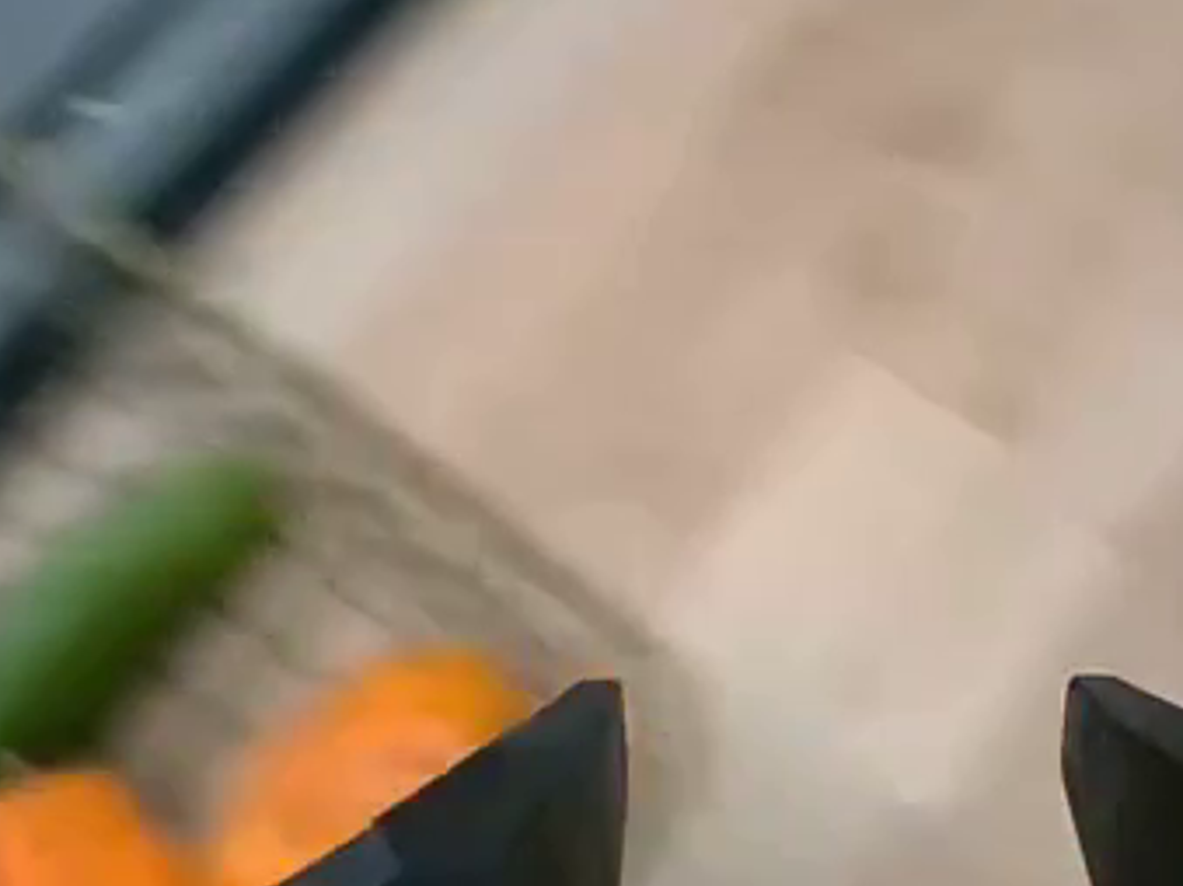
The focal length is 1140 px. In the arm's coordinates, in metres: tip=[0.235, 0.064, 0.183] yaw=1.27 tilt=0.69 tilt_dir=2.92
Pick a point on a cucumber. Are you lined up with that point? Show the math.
Cucumber: at (29, 661)
Going straight down, the gripper lands at: (826, 871)
Error right in the picture: about -0.207 m
Error up in the picture: about 0.053 m
Picture right, in the arm's axes = (cos(yaw), sin(yaw)) = (cos(1.27), sin(1.27)) = (0.296, 0.955)
Picture up, in the arm's axes = (-sin(yaw), cos(yaw)) = (-0.955, 0.296)
Move = error right * picture right + error up * picture up = -0.207 * (0.296, 0.955) + 0.053 * (-0.955, 0.296) = (-0.112, -0.182) m
Goal = tip + move = (0.235, 0.064) + (-0.112, -0.182) = (0.123, -0.118) m
Length of the move = sqrt((-0.112)^2 + (-0.182)^2) = 0.214 m
Lined up (within 0.02 m)? 0.214 >= 0.02, so no
